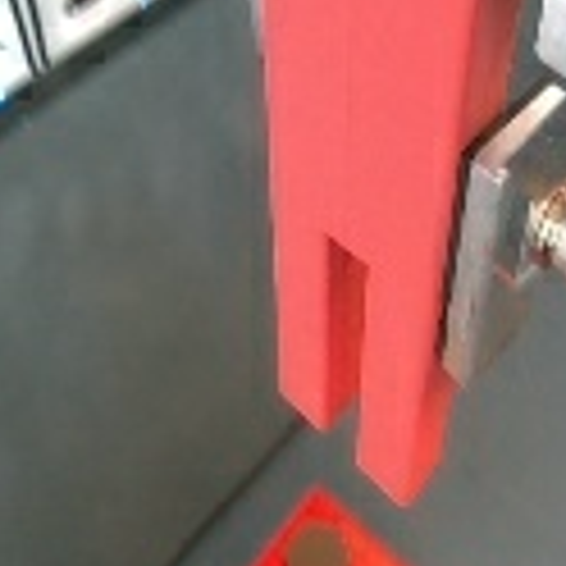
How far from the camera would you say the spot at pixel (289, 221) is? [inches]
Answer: 5.9 in
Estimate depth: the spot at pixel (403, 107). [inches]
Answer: 4.4 in
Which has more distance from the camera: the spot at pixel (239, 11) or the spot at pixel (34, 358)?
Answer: the spot at pixel (239, 11)
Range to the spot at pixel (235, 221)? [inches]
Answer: 18.8 in
